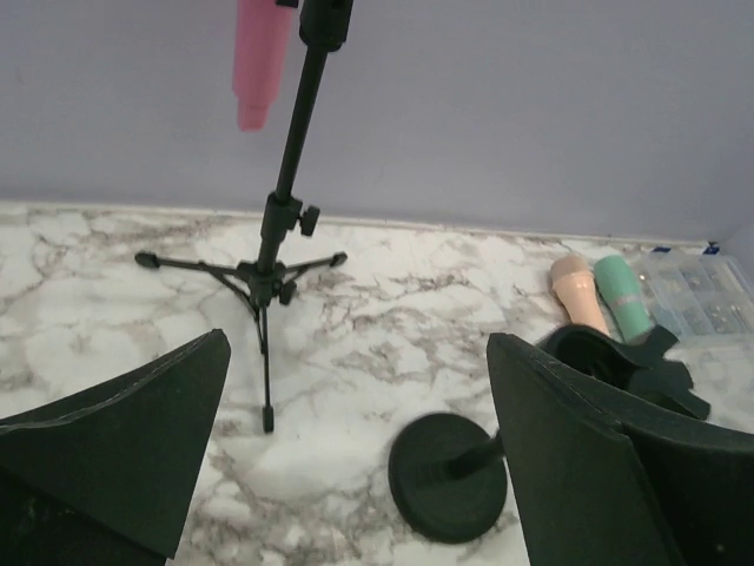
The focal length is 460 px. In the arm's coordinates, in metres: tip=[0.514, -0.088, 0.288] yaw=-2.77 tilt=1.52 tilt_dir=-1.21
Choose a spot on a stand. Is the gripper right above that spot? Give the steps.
Stand: at (280, 225)
Spot straight below the gripper: (258, 508)
Gap right in the picture ≈ -0.026 m, ignoring height (the point only appears right of the landing spot because of the viewpoint)
Gap up in the picture ≈ 0.151 m
Picture right, in the arm's axes = (cos(yaw), sin(yaw)) = (cos(-2.77), sin(-2.77)) = (-0.932, -0.363)
Picture up, in the arm's axes = (-sin(yaw), cos(yaw)) = (0.363, -0.932)
Move = gap right × picture right + gap up × picture up = -0.026 × (-0.932, -0.363) + 0.151 × (0.363, -0.932) = (0.079, -0.131) m
Target = tip + move = (0.514, -0.088) + (0.079, -0.131) = (0.593, -0.219) m
Length of the move = √(0.079² + (-0.131)²) = 0.153 m
Lined up (within 0.02 m)? 0.153 ≥ 0.02, so no
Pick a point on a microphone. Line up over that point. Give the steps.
Microphone: at (262, 58)
Spot straight below the gripper: (258, 508)
Gap right in the picture ≈ -0.060 m
Gap up in the picture ≈ 0.221 m
Picture right, in the arm's axes = (cos(yaw), sin(yaw)) = (cos(-2.77), sin(-2.77)) = (-0.932, -0.363)
Picture up, in the arm's axes = (-sin(yaw), cos(yaw)) = (0.363, -0.932)
Move = gap right × picture right + gap up × picture up = -0.060 × (-0.932, -0.363) + 0.221 × (0.363, -0.932) = (0.136, -0.184) m
Target = tip + move = (0.514, -0.088) + (0.136, -0.184) = (0.650, -0.272) m
Length of the move = √(0.136² + (-0.184)²) = 0.229 m
Lined up already (within 0.02 m)? 0.229 ≥ 0.02, so no
